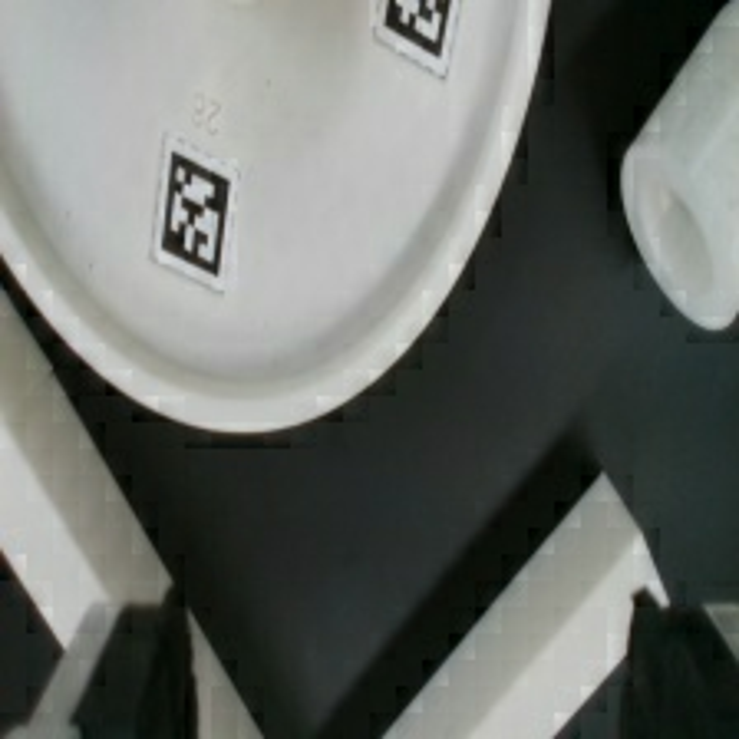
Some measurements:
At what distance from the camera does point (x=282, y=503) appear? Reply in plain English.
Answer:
Around 201 millimeters.
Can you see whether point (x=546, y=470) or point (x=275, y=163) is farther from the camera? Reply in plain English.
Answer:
Point (x=546, y=470) is further.
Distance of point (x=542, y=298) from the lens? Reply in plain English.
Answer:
I'd estimate 192 millimeters.
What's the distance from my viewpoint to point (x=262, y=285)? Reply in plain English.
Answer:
181 millimeters or so.
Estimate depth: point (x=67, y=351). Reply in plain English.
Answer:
It's roughly 189 millimeters from the lens.
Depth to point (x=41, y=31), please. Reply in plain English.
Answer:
Somewhere near 165 millimeters.
